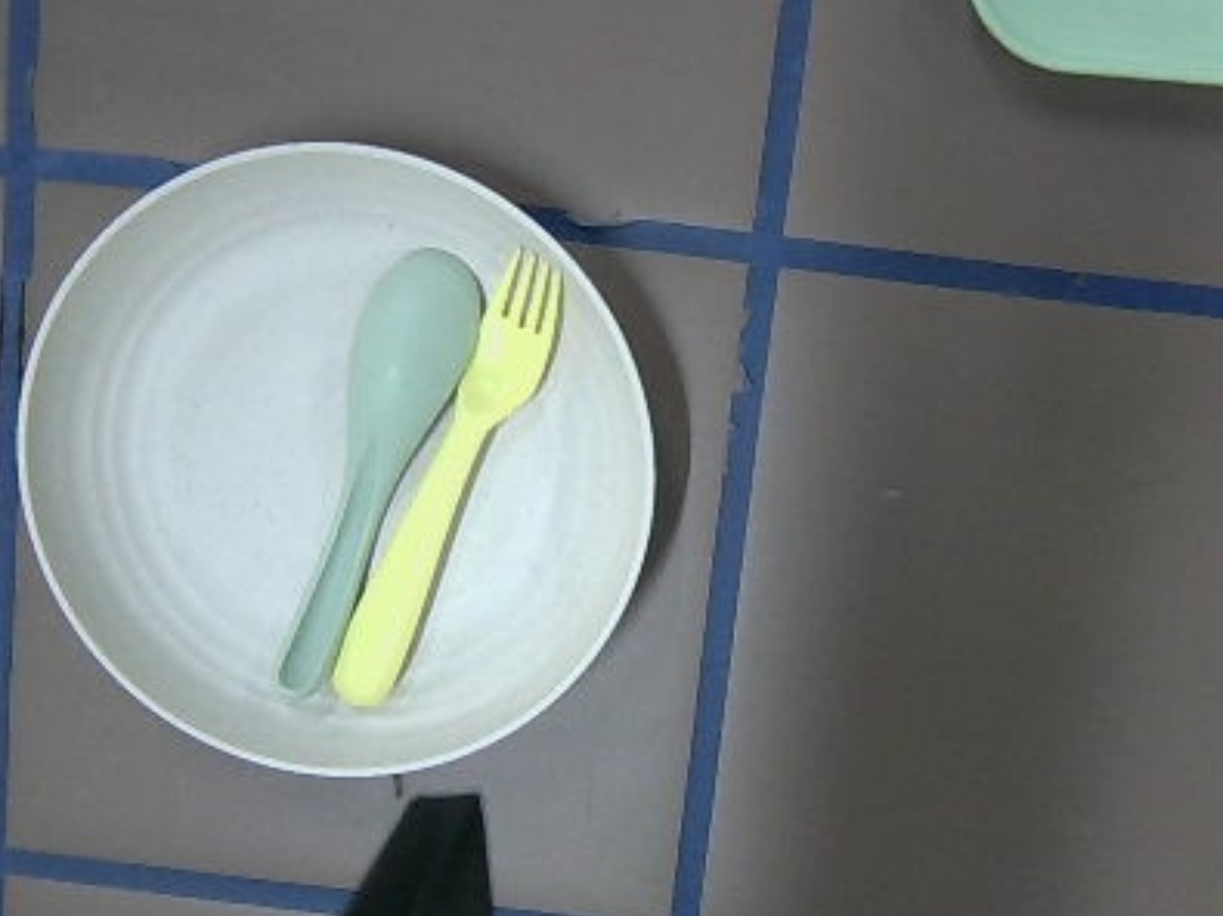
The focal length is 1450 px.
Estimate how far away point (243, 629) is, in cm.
47.7
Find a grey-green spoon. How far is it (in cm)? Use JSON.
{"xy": [422, 314], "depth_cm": 45.3}
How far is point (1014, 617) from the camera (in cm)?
47.7
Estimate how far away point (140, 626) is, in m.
0.46
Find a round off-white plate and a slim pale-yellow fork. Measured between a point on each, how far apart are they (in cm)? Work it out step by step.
Round off-white plate: at (181, 403), depth ≈ 46.7 cm
Slim pale-yellow fork: at (524, 314), depth ≈ 45.6 cm
Gap across the image ≈ 11.6 cm
Depth gap = 46.7 - 45.6 = 1.1 cm
Total distance = √(gap across the image² + depth gap²) = √(11.6² + 1.1²) = 11.7 cm
